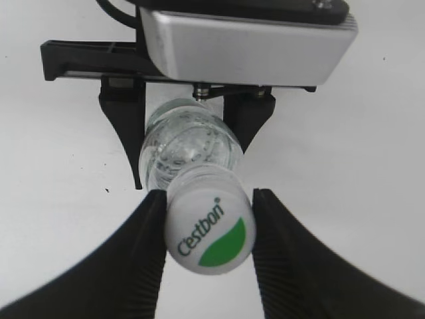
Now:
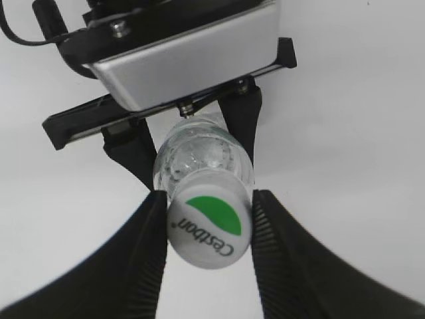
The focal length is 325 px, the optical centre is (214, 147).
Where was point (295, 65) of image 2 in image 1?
[313, 90]
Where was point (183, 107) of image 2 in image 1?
[199, 89]
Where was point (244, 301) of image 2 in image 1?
[169, 290]
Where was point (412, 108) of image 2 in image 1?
[384, 166]
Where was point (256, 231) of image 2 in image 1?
on the gripper
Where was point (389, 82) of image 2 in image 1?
[375, 135]
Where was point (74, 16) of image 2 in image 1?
out of view
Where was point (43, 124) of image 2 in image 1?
[42, 46]
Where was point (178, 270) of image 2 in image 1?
hidden
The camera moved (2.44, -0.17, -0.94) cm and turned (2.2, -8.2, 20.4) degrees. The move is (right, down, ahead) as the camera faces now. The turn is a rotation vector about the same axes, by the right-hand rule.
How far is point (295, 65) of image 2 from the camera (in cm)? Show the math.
Match in image 1: (313, 90)
Lens distortion: small
With the camera's turn undone = (313, 90) rotated by (-2.2, 8.2, -20.4) degrees = (339, 59)
Disparity in x = 339 - 295 = 44 px
Pixels from centre = 339 - 214 = 125 px
Depth = (focal length × move right - pixels from centre × move ahead) / disparity = (325 × 2.44 - 125 × (-0.94)) / 44 = (793 - (-117.5)) / 44 = 910.5 / 44 = 20.7 cm
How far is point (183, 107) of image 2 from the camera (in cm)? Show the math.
Match in image 1: (199, 89)
Lens distortion: small
With the camera's turn undone = (199, 89) rotated by (-2.2, 8.2, -20.4) degrees = (228, 102)
Disparity in x = 228 - 183 = 45 px
Pixels from centre = 228 - 214 = 14 px
Depth = (focal length × move right - pixels from centre × move ahead) / disparity = (325 × 2.44 - 14 × (-0.94)) / 45 = (793 - (-13.16)) / 45 = 806.16 / 45 = 17.9 cm
